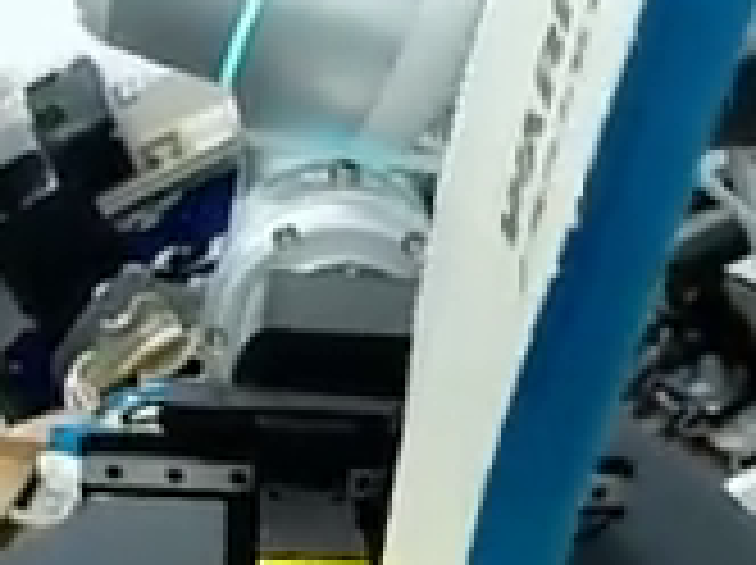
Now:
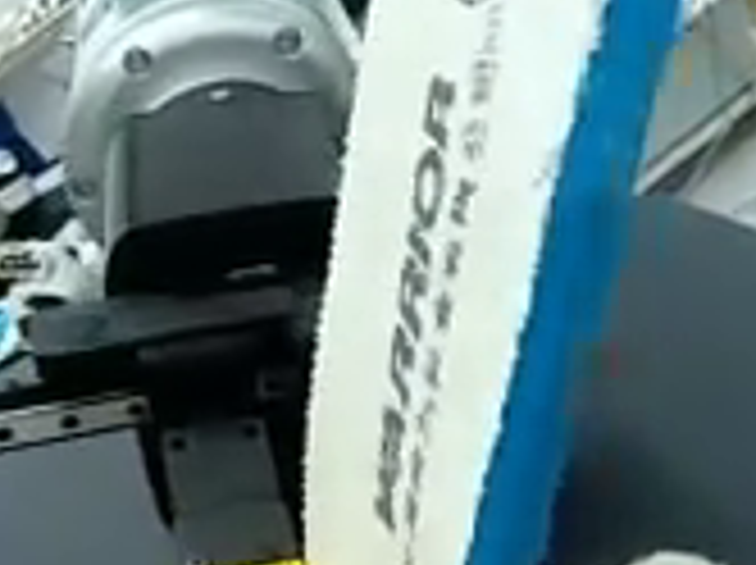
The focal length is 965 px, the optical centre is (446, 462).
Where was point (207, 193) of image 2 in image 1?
moved
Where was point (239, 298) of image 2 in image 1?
moved
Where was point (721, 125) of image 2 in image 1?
out of view
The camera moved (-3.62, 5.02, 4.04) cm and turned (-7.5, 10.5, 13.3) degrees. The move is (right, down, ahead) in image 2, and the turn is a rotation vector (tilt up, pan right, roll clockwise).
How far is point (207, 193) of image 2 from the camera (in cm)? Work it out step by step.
In image 1: it moved, so can't triangulate
Estimated depth ≈ 20.0 cm
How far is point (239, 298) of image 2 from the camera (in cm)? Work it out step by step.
In image 1: it moved, so can't triangulate
Estimated depth ≈ 19.5 cm
